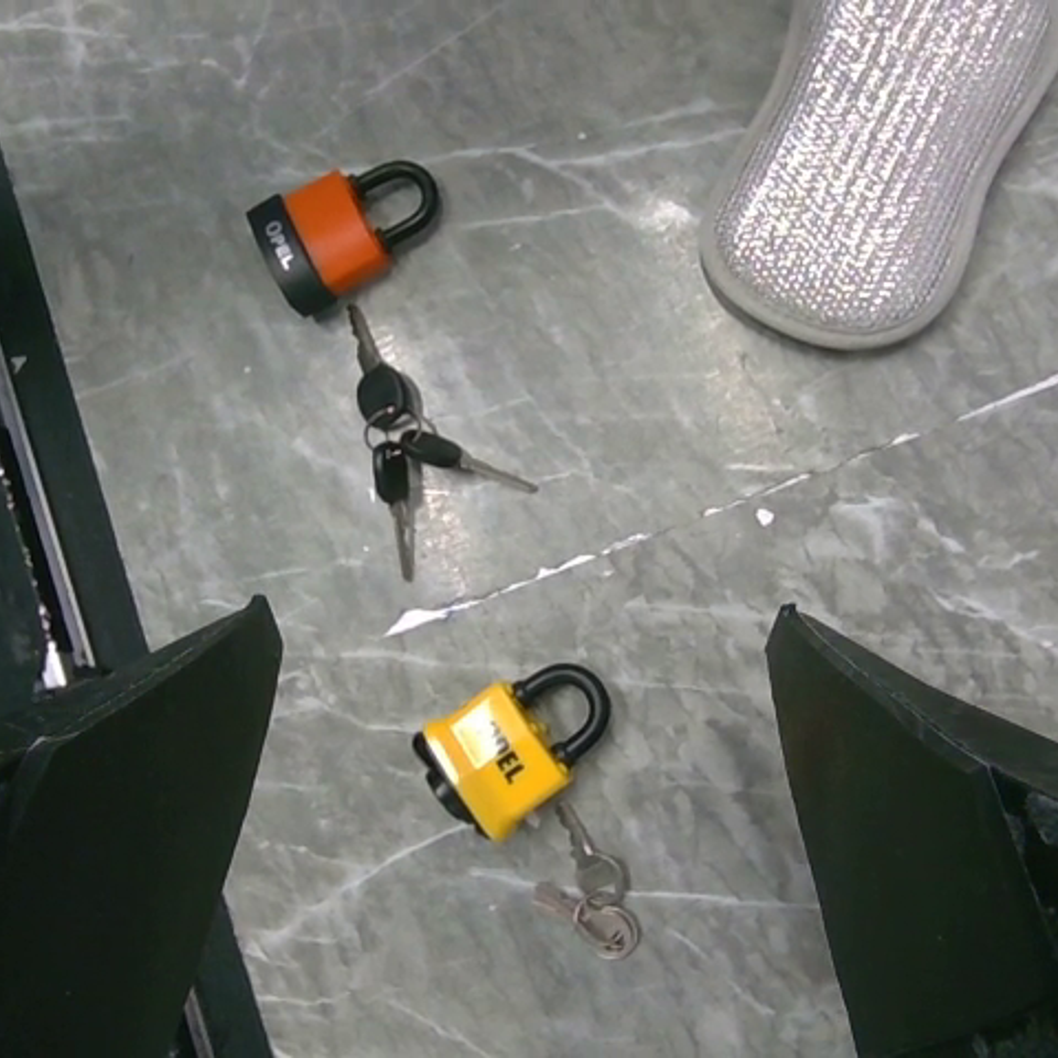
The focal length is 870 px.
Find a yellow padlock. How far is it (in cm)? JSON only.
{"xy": [492, 765], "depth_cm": 30.3}
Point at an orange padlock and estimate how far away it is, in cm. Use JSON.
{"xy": [320, 243], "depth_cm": 33.3}
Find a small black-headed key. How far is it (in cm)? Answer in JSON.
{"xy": [384, 391], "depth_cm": 34.1}
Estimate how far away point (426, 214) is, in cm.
34.1
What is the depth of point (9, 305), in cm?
38.9
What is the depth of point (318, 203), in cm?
33.4
